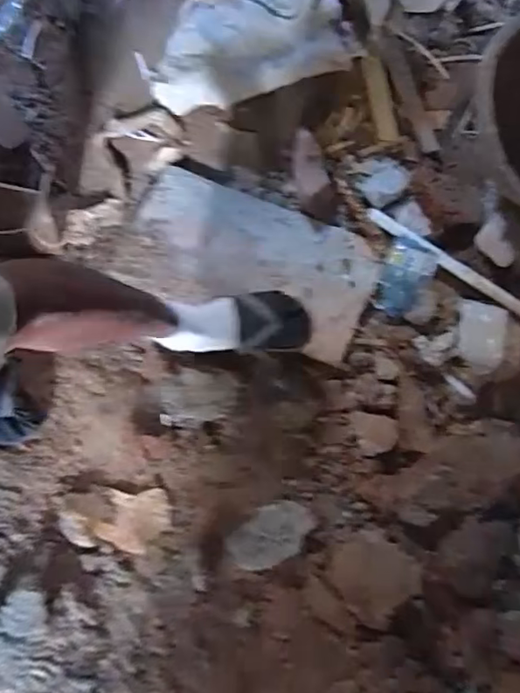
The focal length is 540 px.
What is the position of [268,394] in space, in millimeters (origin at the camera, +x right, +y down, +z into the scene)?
(25, 74, 1007)

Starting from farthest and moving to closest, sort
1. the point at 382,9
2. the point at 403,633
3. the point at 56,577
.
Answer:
the point at 56,577, the point at 403,633, the point at 382,9

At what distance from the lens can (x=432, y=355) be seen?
94.6cm

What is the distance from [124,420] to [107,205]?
1.342ft

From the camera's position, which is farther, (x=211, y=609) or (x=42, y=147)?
(x=42, y=147)

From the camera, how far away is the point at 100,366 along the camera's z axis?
1069 mm

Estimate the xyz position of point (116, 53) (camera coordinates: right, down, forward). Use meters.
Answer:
(-0.287, -0.601, 1.067)

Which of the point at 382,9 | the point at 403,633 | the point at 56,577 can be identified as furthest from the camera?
the point at 56,577

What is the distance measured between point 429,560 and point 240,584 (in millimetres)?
313

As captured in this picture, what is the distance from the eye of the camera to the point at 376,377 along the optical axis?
985 mm

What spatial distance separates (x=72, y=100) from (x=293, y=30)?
466mm

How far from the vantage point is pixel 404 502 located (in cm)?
94.2

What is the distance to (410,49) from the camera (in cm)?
93.7

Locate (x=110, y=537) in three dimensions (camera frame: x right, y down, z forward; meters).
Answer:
(-0.236, 0.302, 1.033)

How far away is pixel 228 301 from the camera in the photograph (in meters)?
0.94

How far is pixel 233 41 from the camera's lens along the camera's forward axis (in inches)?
38.12

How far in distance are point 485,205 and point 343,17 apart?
1.520 ft

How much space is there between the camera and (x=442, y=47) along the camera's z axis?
92.8 cm

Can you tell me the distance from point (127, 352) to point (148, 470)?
211 millimetres

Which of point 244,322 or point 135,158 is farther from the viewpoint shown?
point 135,158

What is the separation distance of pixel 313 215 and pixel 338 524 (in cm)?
55.0

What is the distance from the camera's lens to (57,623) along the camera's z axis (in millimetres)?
1023

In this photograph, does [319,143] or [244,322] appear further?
[319,143]
